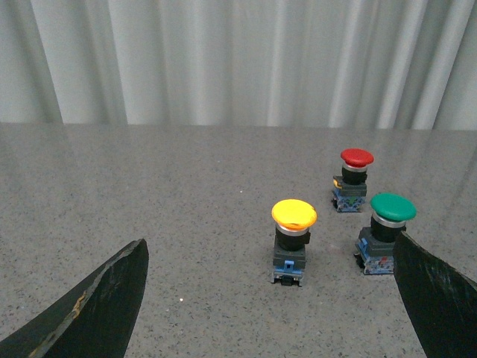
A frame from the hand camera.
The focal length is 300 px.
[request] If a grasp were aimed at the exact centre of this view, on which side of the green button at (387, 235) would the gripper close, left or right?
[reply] Left.
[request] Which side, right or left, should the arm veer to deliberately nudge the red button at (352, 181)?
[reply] Right.
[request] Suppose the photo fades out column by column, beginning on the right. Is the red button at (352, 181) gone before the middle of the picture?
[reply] Yes.
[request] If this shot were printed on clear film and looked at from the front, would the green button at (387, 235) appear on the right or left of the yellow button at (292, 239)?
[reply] Right.
